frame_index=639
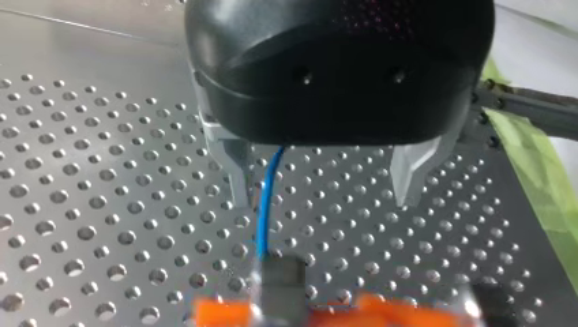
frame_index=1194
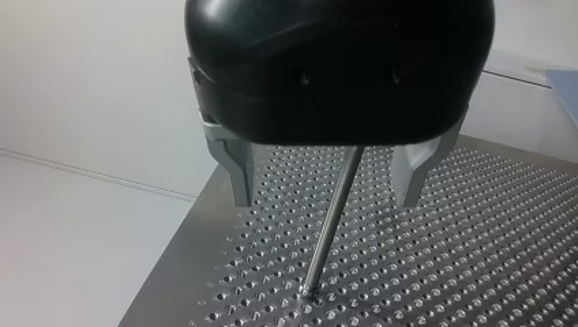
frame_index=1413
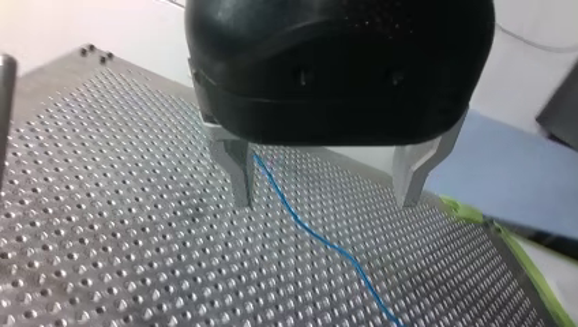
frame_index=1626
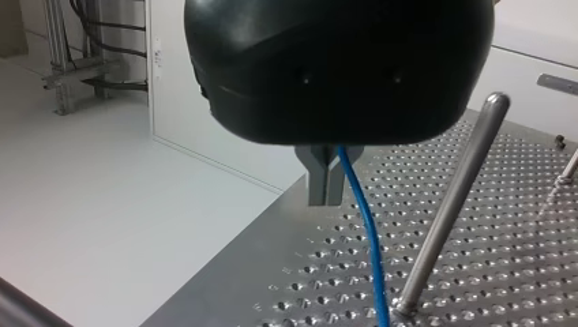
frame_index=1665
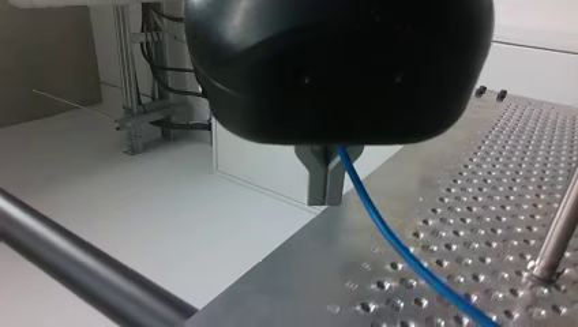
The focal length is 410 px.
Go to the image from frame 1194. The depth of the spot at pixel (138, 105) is 1336 millimetres.
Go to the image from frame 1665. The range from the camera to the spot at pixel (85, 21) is 2205 millimetres.
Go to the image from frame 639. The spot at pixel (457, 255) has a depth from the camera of 271 millimetres.
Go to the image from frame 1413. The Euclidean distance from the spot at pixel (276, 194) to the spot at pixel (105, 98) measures 267 millimetres.
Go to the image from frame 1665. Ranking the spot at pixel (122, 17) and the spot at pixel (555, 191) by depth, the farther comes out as the spot at pixel (122, 17).
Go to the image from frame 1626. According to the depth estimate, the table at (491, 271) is 335 millimetres from the camera.
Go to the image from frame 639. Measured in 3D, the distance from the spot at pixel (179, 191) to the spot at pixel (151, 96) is 86 millimetres.
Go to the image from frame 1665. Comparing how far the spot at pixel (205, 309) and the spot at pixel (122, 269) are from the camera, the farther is the spot at pixel (122, 269).
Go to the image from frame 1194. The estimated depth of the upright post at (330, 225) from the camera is 318 millimetres.
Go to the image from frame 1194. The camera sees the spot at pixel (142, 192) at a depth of 1500 millimetres.
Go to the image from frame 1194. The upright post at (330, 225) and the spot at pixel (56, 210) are 1287 millimetres apart.
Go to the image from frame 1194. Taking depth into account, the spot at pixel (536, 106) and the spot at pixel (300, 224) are 1013 millimetres apart.
